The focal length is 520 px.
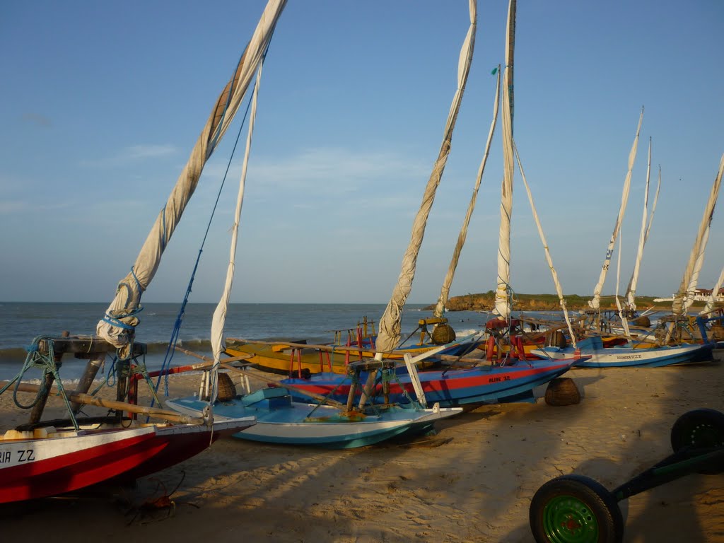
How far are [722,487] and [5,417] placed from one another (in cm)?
1473

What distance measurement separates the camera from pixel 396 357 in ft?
44.2

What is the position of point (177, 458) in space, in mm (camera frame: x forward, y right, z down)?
(6691, -2351, 2387)

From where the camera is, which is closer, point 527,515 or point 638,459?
point 527,515

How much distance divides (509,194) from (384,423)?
8073mm

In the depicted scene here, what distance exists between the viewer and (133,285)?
6895mm

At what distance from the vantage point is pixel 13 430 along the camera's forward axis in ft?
22.2

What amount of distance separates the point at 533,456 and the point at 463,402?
10.3 feet

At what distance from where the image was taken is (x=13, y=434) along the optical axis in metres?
6.65

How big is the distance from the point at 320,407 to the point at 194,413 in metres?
2.64

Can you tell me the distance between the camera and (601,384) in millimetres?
16969

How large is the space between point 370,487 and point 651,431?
20.1ft

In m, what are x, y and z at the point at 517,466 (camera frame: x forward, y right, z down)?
(8.62, 2.55, 3.21)

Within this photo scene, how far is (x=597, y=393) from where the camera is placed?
15219 millimetres

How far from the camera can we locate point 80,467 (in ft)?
19.9

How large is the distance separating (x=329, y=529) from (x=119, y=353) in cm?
369

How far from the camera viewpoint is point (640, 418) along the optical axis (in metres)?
11.7

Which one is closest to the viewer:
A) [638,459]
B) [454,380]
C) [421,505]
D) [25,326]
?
[421,505]

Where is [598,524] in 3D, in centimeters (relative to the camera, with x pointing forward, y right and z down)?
(462, 208, 223)

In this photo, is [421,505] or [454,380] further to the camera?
[454,380]

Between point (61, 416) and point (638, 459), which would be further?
point (61, 416)

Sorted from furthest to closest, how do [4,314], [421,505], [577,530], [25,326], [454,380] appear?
1. [4,314]
2. [25,326]
3. [454,380]
4. [421,505]
5. [577,530]

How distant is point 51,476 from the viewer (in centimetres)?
604
